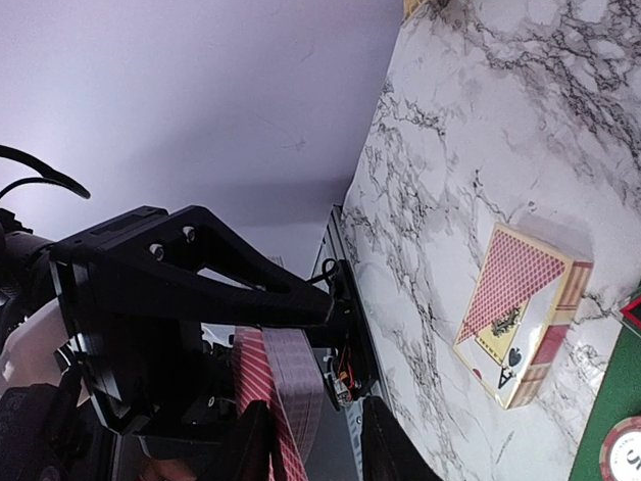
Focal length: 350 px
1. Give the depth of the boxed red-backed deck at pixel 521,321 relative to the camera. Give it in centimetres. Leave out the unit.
16
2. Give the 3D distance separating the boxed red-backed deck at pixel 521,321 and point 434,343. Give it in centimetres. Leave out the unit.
12
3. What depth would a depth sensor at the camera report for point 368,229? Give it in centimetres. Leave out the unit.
44
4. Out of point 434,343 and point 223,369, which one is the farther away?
point 434,343
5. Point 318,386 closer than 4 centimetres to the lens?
No
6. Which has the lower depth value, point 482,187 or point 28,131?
point 482,187
